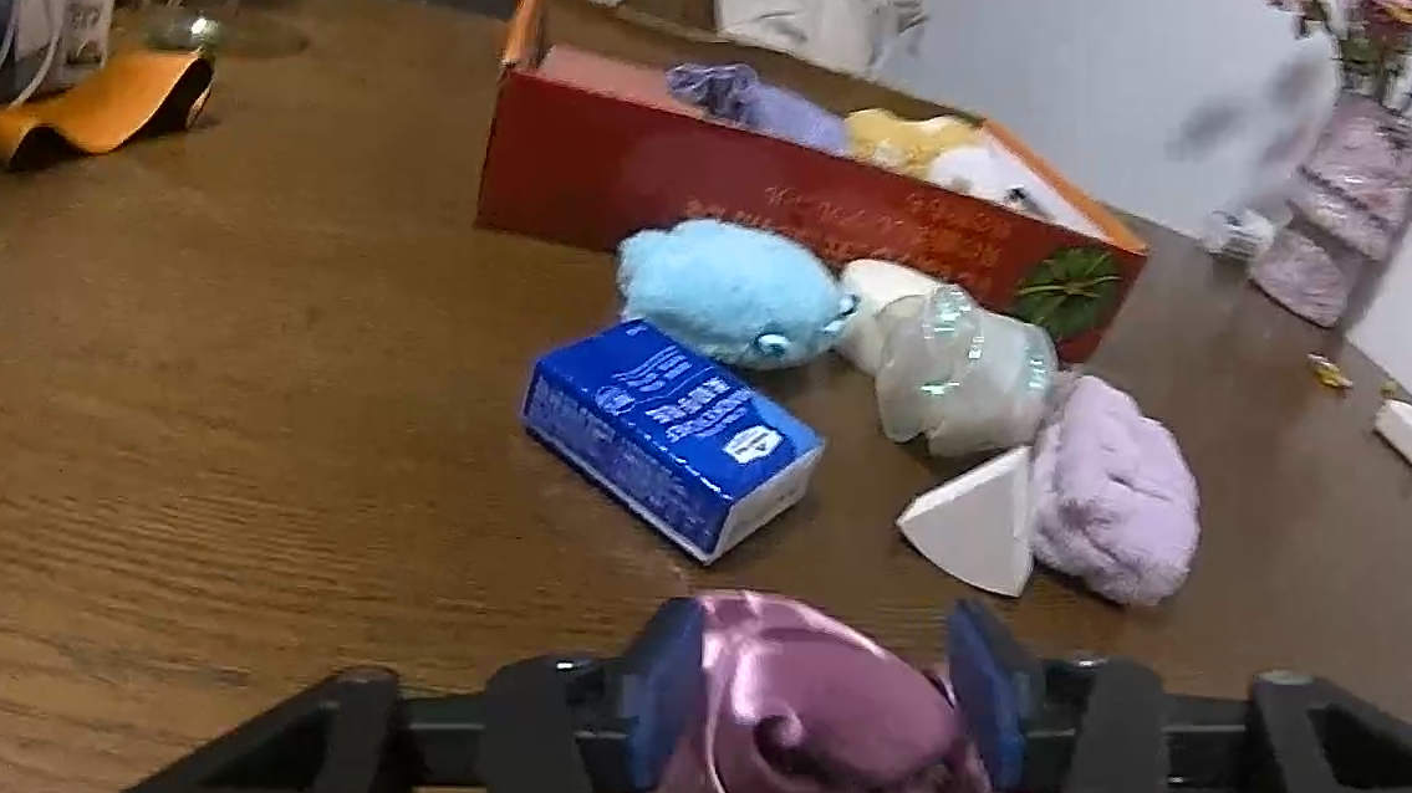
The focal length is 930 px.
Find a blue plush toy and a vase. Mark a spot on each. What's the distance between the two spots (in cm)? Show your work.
Blue plush toy: pixel (755, 298), depth ≈ 33.2 cm
Vase: pixel (1356, 192), depth ≈ 81.2 cm
Offset in the image plane ≈ 57.8 cm
Depth offset = 81.2 - 33.2 = 48.0 cm
Total distance = sqrt(offset in the image plane^2 + depth offset^2) = sqrt(57.8^2 + 48.0^2) = 75.1 cm
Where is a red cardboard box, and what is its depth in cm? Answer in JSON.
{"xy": [582, 164], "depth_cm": 36.3}
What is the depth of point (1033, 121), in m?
1.57
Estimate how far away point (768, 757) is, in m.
0.15
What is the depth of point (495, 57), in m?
0.58
